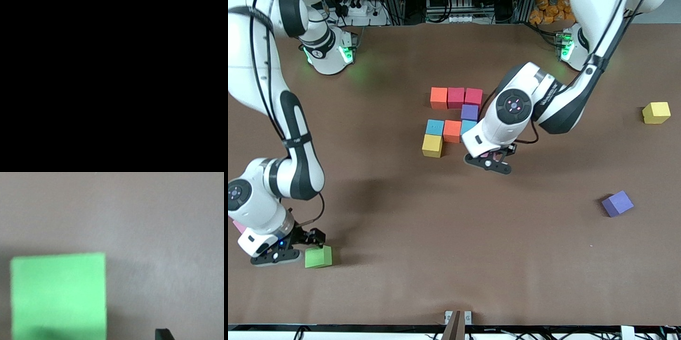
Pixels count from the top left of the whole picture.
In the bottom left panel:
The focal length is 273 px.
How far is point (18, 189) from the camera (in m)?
0.242
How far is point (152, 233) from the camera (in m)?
0.240
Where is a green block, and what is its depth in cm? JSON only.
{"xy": [58, 302], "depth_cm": 17.1}
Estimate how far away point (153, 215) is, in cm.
24.2
